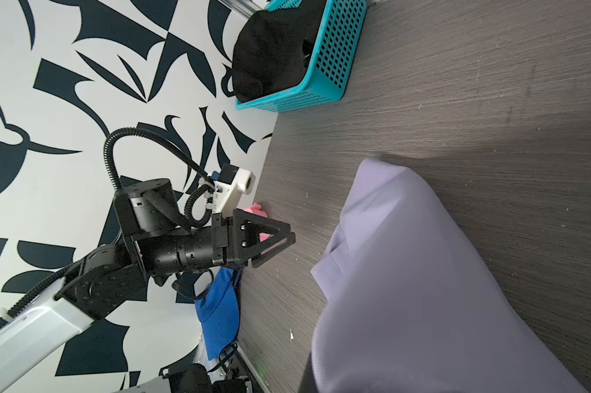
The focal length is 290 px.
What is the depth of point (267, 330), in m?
0.58
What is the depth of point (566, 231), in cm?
26.2
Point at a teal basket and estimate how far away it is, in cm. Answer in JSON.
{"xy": [321, 87], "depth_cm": 52.8}
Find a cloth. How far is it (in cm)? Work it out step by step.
Location: (218, 313)
Opposite edges: (197, 316), (239, 310)
Size in the image = sqrt((239 - 197)^2 + (316 - 310)^2) = 42 px
Real size: about 10.4 cm
Depth = focal length * real size / size in the image = 290 * 10.4 / 42 = 71.8 cm
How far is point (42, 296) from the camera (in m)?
0.35
